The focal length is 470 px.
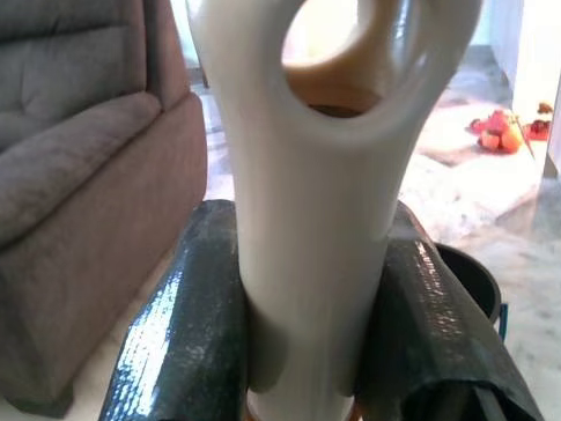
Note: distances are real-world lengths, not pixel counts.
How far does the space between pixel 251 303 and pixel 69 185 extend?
0.936m

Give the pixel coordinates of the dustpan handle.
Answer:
(333, 146)

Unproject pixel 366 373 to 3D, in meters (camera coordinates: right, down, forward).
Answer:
(0.013, 0.025, 0.073)

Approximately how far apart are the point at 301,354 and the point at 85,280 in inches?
39.75

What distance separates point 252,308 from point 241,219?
0.55 inches

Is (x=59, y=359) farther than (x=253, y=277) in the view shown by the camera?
Yes

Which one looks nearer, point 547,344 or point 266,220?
point 266,220

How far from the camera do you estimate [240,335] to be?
63mm

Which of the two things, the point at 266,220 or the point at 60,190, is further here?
the point at 60,190

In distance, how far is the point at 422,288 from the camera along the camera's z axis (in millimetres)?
68

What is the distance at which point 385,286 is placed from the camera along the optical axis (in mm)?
70

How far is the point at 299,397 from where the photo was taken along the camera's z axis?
0.251 ft

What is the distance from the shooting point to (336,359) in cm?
7.1

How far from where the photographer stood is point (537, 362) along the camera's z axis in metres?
1.012

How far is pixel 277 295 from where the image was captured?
6.4 centimetres

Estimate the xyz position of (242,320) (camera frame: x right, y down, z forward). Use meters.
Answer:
(-0.005, 0.015, 0.065)

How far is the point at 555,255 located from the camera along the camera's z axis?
1.289 m
